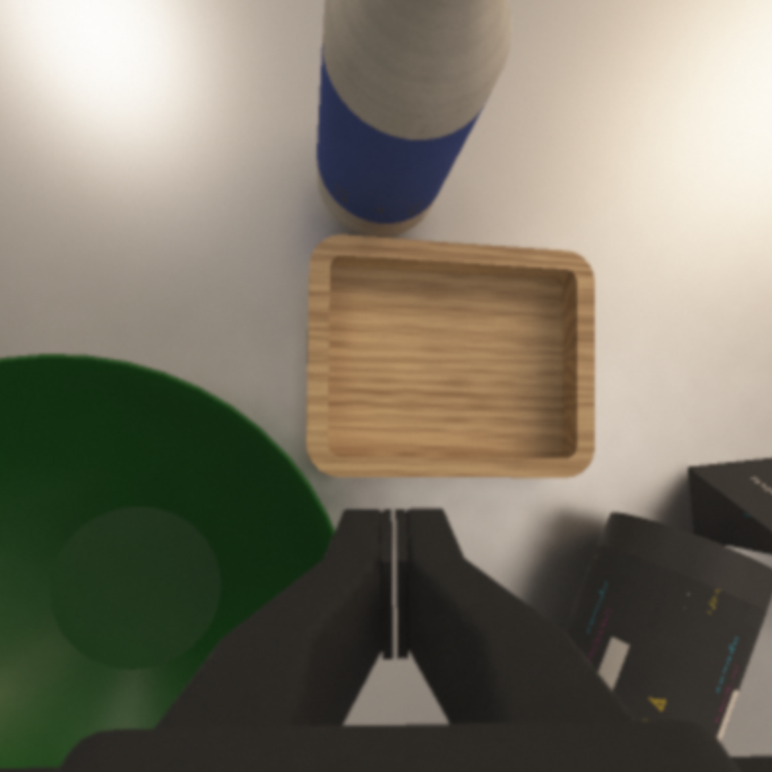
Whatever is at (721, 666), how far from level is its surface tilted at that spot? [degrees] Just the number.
11
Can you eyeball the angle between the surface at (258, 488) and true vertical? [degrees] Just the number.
38
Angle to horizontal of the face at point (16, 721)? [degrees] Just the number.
43
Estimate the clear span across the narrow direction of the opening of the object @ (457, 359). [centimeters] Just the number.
7.9
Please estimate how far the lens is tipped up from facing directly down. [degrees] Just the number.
10
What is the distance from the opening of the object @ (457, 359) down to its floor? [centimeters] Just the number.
1.4
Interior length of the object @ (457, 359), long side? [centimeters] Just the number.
10.3
